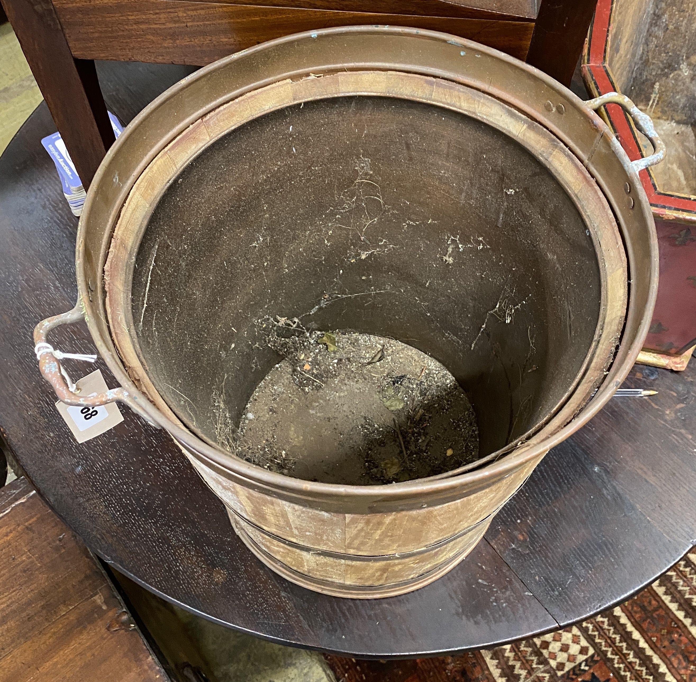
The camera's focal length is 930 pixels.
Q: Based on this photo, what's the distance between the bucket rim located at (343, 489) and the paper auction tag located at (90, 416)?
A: Around 347 millimetres.
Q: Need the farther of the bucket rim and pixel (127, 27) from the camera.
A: Pixel (127, 27).
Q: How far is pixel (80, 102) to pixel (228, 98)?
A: Around 160 millimetres.
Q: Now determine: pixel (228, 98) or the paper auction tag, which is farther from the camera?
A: The paper auction tag.
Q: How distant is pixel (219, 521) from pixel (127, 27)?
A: Around 394 millimetres.
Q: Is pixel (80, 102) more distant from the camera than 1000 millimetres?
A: No.
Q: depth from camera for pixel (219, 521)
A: Around 753 millimetres.
